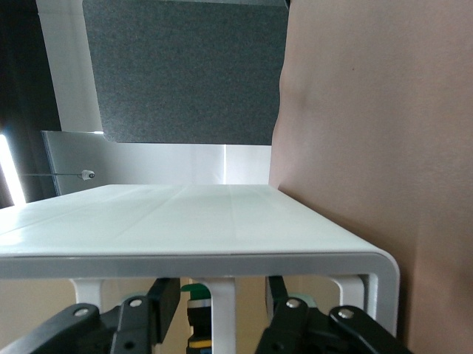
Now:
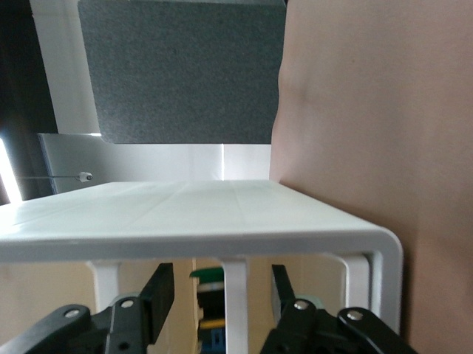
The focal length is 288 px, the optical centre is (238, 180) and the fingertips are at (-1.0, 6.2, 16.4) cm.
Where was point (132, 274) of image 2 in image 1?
[116, 291]
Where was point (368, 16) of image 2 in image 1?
[369, 23]
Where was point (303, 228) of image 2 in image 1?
[295, 248]
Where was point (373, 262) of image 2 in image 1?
[369, 285]
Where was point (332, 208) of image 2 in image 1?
[328, 222]
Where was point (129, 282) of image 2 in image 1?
[113, 298]
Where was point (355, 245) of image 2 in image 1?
[349, 267]
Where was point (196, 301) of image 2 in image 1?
[186, 316]
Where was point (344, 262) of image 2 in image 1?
[338, 284]
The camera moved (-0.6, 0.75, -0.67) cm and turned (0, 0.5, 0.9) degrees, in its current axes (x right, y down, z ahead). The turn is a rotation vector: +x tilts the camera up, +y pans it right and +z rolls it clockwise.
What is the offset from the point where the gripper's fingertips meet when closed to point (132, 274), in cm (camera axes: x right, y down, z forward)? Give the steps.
Match in image 1: (116, 291)
Lens distortion: small
Corrected for the turn = (116, 291) rotated by (0, -0.5, -0.9) degrees = (115, 293)
Shift in y = 293 - 274 = 19 px
Pixels from centre = 293 - 180 = 113 px
Depth = (focal length × move down - pixels from centre × move ahead) / shift = (288 × 0.75 - 113 × (-0.67)) / 19 = (216 - (-75.71)) / 19 = 291.71 / 19 = 15.4 cm
Right of the camera = (x - centre x) × depth / focal length = (132 - 238) × 15.4 / 288 = -5.7 cm
Down from the camera = (y - centre y) × depth / focal length = (274 - 180) × 15.4 / 288 = 5.0 cm
From the fingertips = (right, down, depth) - fingertips = (-5.7, 5.0, 15.4) - (-1.0, 6.2, 16.4) = (-4.7, -1.2, -1.0) cm
Between the fingers? maybe
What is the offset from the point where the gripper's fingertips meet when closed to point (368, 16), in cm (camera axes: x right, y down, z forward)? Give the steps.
Match in image 1: (369, 23)
Lens distortion: small
Corrected for the turn = (369, 23) rotated by (0, -0.5, -0.9) degrees = (364, 22)
Shift in y = 22 - 16 = 6 px, too small to triangulate
Estimated depth ≈ 19.4 cm
Right of the camera ≈ 8.9 cm
Down from the camera ≈ -11.2 cm
From the fingertips = (right, down, depth) - fingertips = (8.9, -11.2, 19.4) - (-1.0, 6.2, 16.4) = (9.9, -17.4, 3.0) cm
Between the fingers? no
